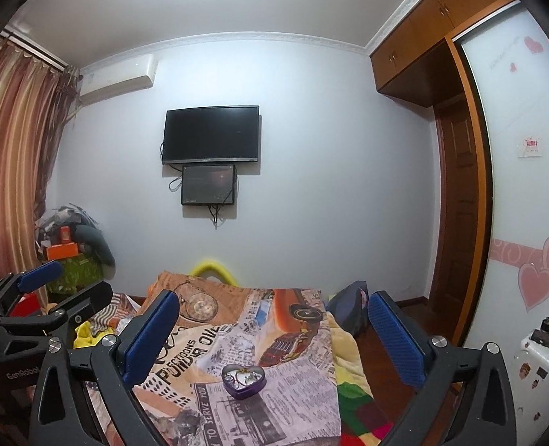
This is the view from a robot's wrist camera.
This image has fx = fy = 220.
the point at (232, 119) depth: 149.9 centimeters
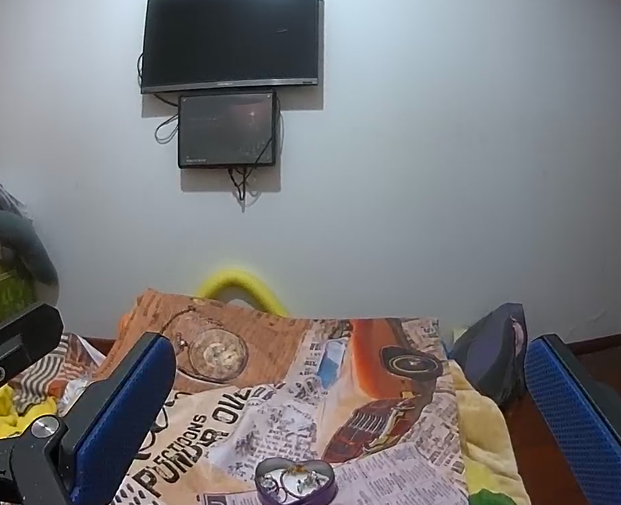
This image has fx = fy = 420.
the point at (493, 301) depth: 173.2 centimeters
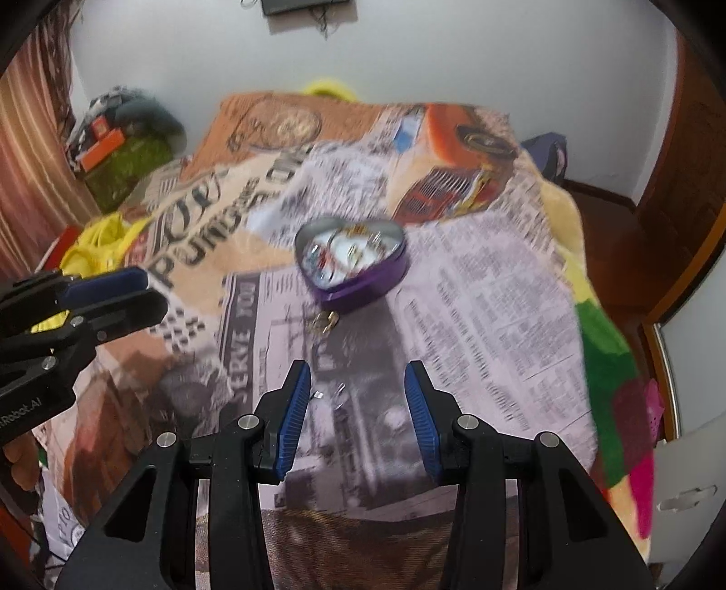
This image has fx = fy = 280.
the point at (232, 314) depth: 22.7 centimeters
